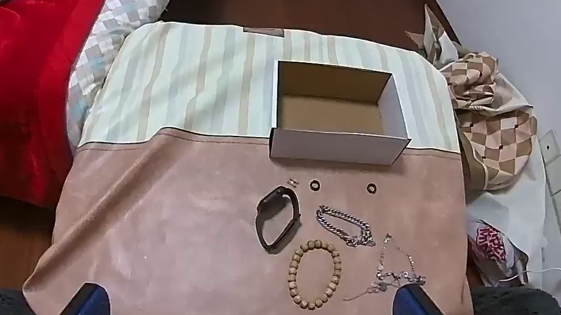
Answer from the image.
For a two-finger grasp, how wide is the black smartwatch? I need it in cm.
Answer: ~5.4 centimeters
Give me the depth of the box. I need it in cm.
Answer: ~50.6 centimeters
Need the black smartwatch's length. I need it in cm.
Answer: ~7.9 centimeters
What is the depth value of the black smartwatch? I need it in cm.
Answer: ~43.4 centimeters
